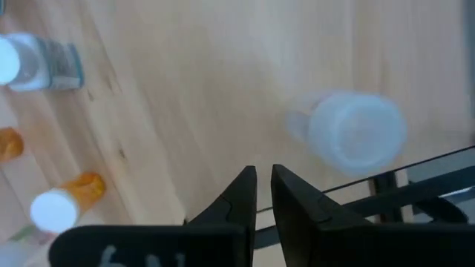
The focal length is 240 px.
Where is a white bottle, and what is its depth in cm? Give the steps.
Pixel: (40, 63)
Endpoints: (41, 38), (41, 88)
Size in pixels = 88 - 38 = 50 px
Real size ≈ 4.5 cm
Distance from the camera = focal length * real size / size in pixels = 240 * 4.5 / 50 = 21.6 cm
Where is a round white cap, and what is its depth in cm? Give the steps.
Pixel: (10, 62)
Endpoints: (10, 41), (10, 81)
Size in pixels = 81 - 41 = 40 px
Real size ≈ 3.2 cm
Distance from the camera = focal length * real size / size in pixels = 240 * 3.2 / 40 = 19.2 cm
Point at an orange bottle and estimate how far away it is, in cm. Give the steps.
Pixel: (58, 208)
Endpoints: (60, 186), (77, 220)
Size in pixels = sqrt((77 - 60)^2 + (220 - 186)^2) = 38 px
Real size ≈ 3.9 cm
Distance from the camera = focal length * real size / size in pixels = 240 * 3.9 / 38 = 24.6 cm
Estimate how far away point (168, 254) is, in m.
0.037
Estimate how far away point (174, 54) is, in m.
0.138
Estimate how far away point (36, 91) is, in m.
0.279
